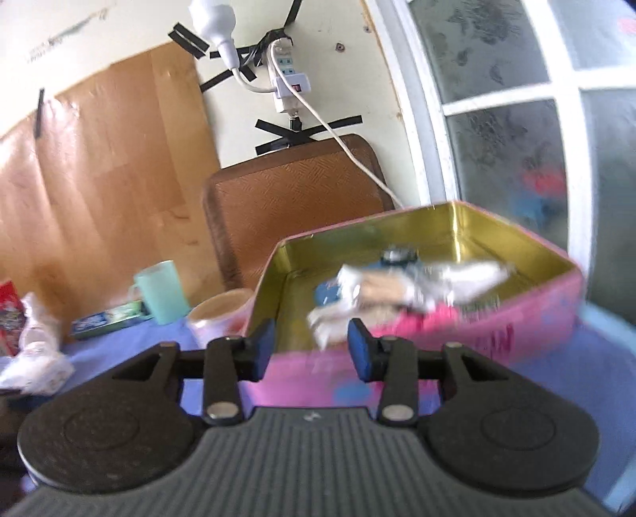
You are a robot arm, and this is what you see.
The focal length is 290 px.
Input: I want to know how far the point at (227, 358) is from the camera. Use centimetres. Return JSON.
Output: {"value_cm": 8.3}
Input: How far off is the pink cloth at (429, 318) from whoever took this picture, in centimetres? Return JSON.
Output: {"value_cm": 20.3}
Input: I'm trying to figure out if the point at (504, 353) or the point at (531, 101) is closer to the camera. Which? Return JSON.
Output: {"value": "point at (504, 353)"}
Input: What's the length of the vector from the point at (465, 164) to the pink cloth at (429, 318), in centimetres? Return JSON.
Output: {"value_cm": 47.2}
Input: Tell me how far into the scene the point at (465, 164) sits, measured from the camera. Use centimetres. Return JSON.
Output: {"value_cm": 53.5}
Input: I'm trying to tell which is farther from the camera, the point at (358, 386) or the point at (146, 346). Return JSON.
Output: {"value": "point at (146, 346)"}
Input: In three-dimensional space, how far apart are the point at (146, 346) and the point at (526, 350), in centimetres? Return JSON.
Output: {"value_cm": 49.2}
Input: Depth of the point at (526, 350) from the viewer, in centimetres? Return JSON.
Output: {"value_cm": 18.6}
